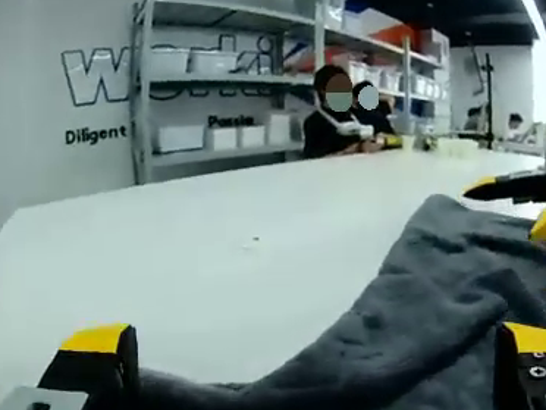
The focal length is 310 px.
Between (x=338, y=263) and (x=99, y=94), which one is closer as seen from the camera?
(x=338, y=263)

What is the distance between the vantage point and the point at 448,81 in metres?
4.299

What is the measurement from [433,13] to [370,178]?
180.25 inches

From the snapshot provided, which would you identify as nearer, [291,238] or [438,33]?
[291,238]

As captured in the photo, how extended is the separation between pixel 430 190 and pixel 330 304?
53.5 cm

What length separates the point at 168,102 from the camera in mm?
2465

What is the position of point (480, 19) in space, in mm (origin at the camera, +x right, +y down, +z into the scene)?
(3318, -3066, 3587)

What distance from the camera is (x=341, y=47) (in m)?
3.256

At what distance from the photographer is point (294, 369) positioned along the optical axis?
0.160m

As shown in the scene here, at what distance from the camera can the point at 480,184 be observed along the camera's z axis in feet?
1.051

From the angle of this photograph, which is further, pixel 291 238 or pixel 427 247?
pixel 291 238

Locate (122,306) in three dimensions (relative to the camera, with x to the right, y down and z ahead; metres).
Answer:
(-0.163, 0.107, 0.292)

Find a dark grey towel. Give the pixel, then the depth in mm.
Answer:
[426, 326], 205 mm

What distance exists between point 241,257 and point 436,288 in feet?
0.804

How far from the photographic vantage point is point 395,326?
0.695 feet

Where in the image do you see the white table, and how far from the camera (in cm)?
(206, 253), 42.1 cm

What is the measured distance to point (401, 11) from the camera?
3.714 m

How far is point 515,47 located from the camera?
156.66 inches

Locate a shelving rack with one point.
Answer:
[235, 84]

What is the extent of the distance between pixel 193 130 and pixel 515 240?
2342 mm
